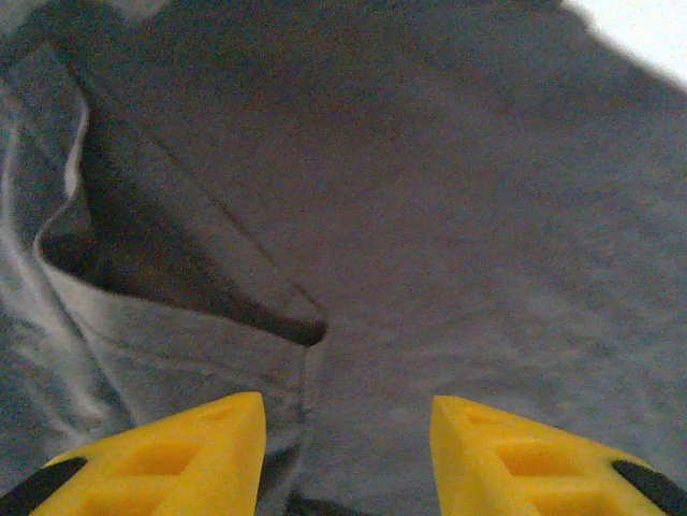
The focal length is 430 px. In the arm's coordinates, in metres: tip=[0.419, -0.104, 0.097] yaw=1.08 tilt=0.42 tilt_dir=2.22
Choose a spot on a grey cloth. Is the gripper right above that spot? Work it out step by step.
Grey cloth: at (462, 176)
Spot straight below the gripper: (307, 325)
Offset right in the picture ≈ 0.067 m
Offset up in the picture ≈ 0.064 m
Picture right, in the arm's axes = (cos(yaw), sin(yaw)) = (cos(1.08), sin(1.08)) = (0.471, 0.882)
Picture up, in the arm's axes = (-sin(yaw), cos(yaw)) = (-0.882, 0.471)
Move = offset right * picture right + offset up * picture up = 0.067 * (0.471, 0.882) + 0.064 * (-0.882, 0.471) = (-0.025, 0.089) m
Target = tip + move = (0.419, -0.104) + (-0.025, 0.089) = (0.394, -0.015) m
Length of the move = sqrt((-0.025)^2 + 0.089^2) = 0.092 m
Lined up (within 0.02 m)? 0.092 >= 0.02, so no
